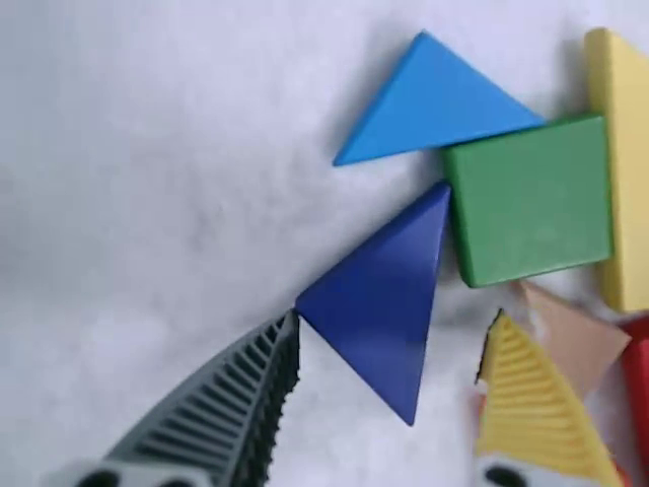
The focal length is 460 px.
What depth does the camera see the small dark blue triangle near [385, 298] at?
a. 2 in b. 4 in c. 3 in
Answer:
b
Any idea how far the point at [419, 319] is from the point at [207, 80]?
a. 2 in b. 3 in
Answer:
b
I want to know how far the point at [317, 270] is from the camera.
a. 5 in b. 8 in
Answer:
a
